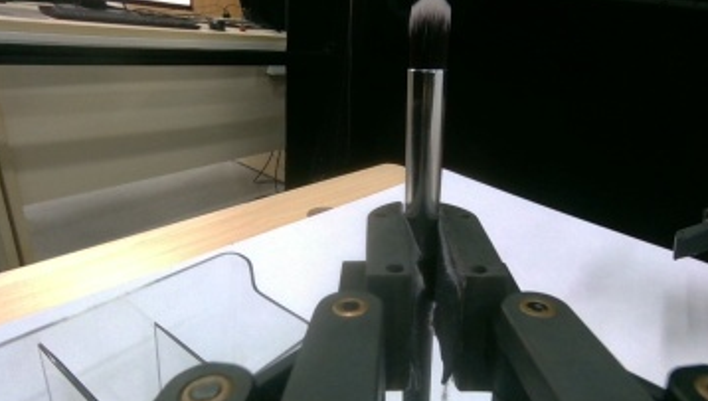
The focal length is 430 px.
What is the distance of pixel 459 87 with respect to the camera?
1.356m

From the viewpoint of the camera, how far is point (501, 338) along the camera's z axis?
6.9 cm

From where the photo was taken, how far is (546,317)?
0.066 metres

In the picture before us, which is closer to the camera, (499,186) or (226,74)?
(499,186)

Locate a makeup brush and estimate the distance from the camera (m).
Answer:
(424, 125), 0.091 m

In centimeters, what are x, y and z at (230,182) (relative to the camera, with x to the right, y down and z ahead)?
(-59.6, -8.5, 212.6)

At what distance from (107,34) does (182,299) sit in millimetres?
1358

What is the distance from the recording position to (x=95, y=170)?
4.633 ft

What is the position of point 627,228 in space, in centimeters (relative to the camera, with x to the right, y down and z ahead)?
(73.7, 7.4, 110.5)

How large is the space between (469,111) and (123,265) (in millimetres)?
1166

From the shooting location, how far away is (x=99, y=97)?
135.3cm

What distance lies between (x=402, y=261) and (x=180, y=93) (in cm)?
164.9

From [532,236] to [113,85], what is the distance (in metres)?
1.350

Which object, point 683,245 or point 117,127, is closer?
point 683,245

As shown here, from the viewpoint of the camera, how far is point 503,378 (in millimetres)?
72

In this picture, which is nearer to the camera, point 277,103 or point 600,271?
point 600,271

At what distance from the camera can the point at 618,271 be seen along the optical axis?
45.3 cm

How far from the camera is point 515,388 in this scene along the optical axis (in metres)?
0.068

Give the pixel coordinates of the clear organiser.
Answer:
(159, 340)
